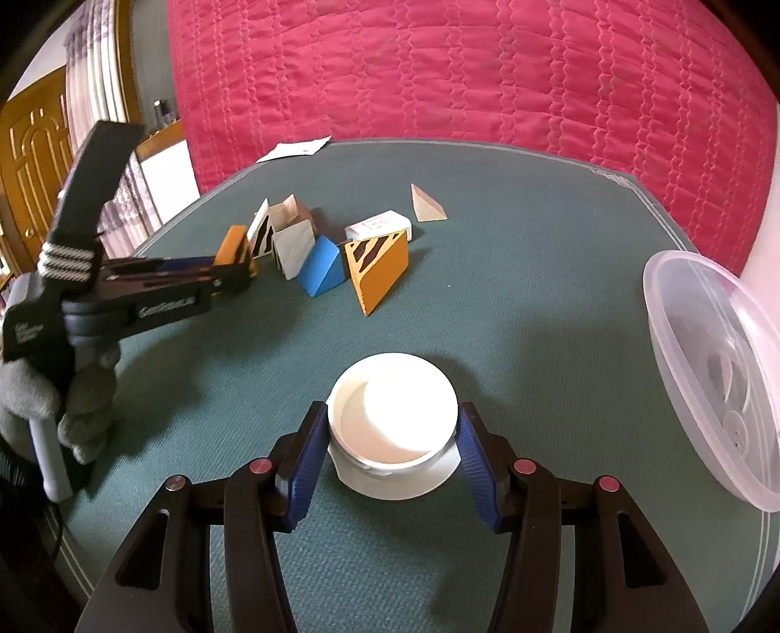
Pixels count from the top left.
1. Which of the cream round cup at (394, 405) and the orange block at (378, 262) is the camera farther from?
the orange block
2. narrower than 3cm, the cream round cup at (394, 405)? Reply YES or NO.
NO
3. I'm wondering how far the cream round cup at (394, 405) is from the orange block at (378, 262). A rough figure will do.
about 9cm
